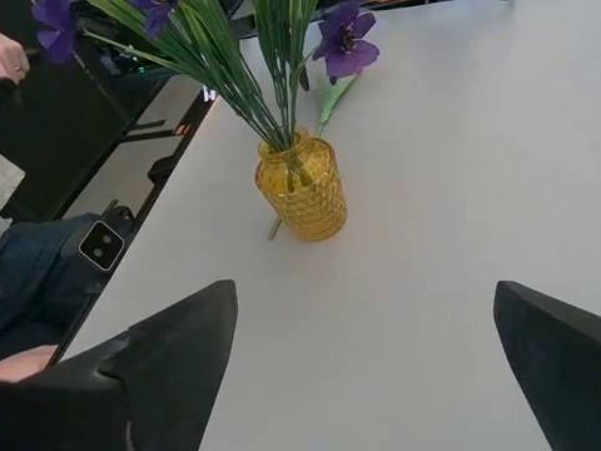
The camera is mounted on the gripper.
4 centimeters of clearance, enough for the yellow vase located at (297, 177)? No.
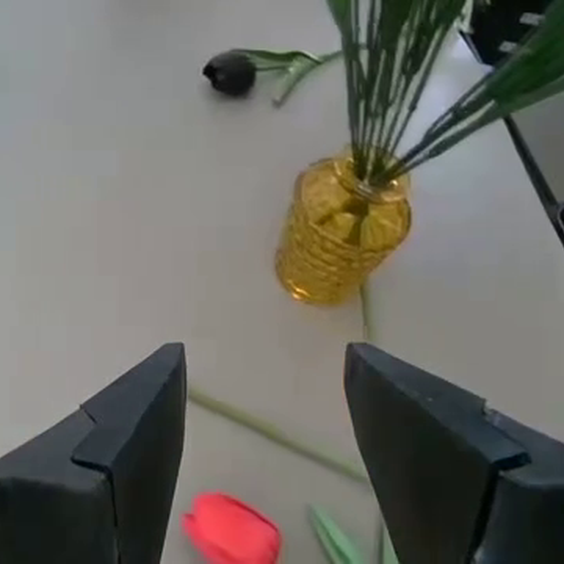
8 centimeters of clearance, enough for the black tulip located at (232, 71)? Yes.
